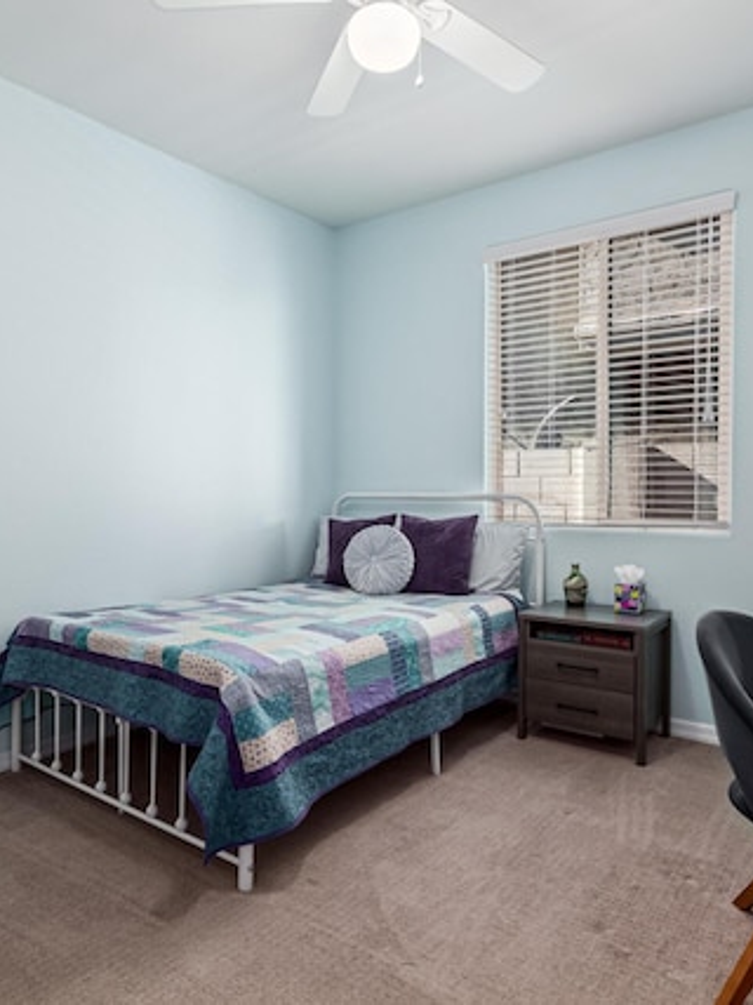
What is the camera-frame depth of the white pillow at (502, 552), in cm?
342.4
